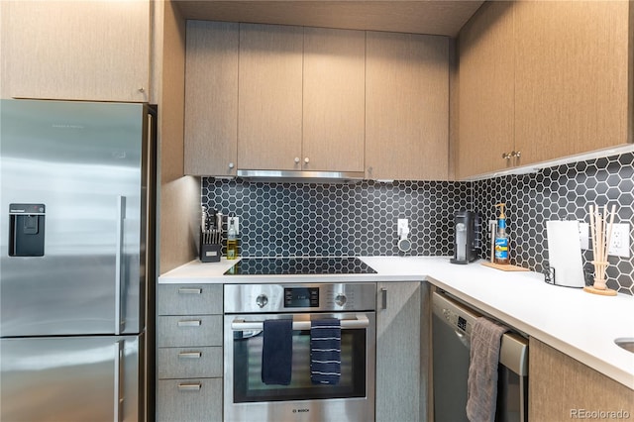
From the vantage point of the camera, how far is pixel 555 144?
1157mm

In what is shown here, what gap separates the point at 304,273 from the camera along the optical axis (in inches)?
61.7

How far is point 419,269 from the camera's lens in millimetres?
1677

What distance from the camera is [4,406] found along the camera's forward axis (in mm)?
1312

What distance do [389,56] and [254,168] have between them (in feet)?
3.66

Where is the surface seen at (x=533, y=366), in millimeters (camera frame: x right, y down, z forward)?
(624, 447, 856)

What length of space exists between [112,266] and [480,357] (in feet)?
5.05

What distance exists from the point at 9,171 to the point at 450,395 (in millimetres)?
2183

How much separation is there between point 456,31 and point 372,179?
3.47 feet

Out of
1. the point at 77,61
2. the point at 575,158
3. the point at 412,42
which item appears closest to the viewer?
the point at 575,158

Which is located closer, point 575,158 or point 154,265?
point 575,158

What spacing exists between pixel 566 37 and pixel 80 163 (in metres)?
2.05

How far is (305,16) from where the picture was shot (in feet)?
5.74

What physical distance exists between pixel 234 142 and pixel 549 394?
1.76 metres

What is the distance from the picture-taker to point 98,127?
4.43 ft

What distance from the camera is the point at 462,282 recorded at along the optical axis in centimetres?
137

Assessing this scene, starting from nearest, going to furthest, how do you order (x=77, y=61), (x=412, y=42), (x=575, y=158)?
(x=575, y=158), (x=77, y=61), (x=412, y=42)

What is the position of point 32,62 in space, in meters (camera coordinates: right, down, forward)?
(-1.35, -0.70, 1.40)

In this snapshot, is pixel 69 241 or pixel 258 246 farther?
pixel 258 246

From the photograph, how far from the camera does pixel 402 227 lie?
2164 millimetres

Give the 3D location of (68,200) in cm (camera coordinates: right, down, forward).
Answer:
(-111, -5, 133)

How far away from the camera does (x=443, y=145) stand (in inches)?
76.2

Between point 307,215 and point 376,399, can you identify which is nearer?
point 376,399
